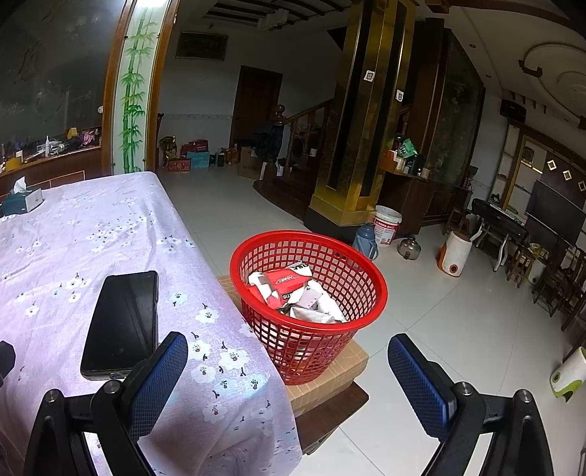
> whats closer to the camera the spot at x=284, y=286 or the spot at x=364, y=241
The spot at x=284, y=286.
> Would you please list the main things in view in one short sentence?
I can see a red basket with packaging inside, a flat black object on a cloth-covered table, a gold-and-black pillar, a wooden staircase and some buckets.
> So how far away from us is the spot at x=409, y=248 in this picture? Measure in meters.
Roughly 2.23 metres.
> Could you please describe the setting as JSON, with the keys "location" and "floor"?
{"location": "a large indoor room in a home", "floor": "light-coloured tiles"}
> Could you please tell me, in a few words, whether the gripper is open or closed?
It is open.
